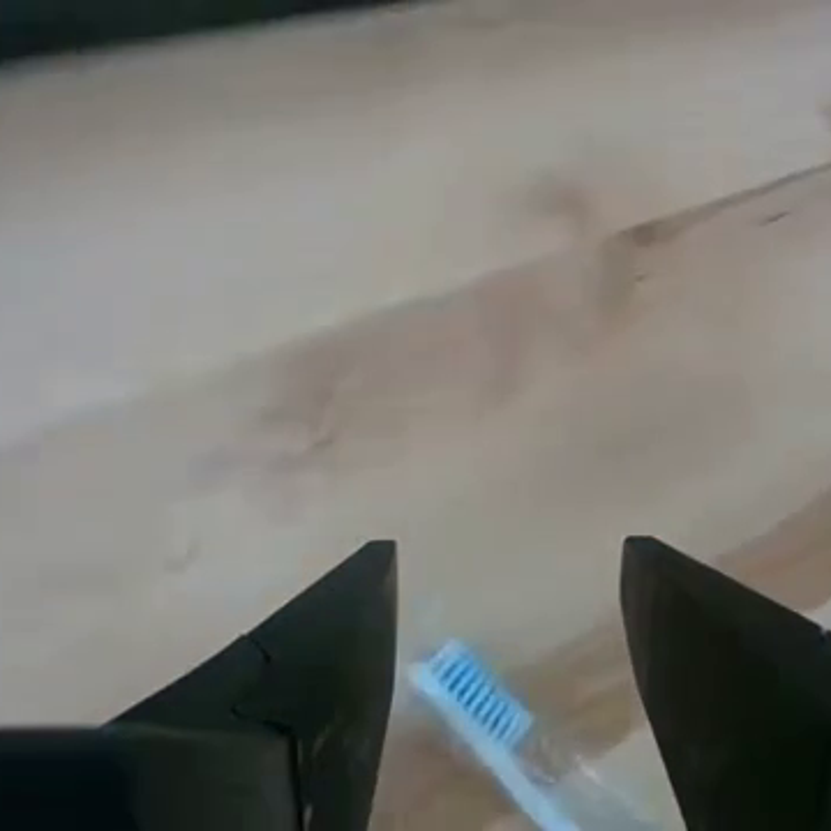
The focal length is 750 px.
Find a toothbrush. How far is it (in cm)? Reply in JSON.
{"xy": [488, 719], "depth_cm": 17.6}
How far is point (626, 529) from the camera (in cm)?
21.2
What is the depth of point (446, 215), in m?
0.22
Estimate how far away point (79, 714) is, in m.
0.16
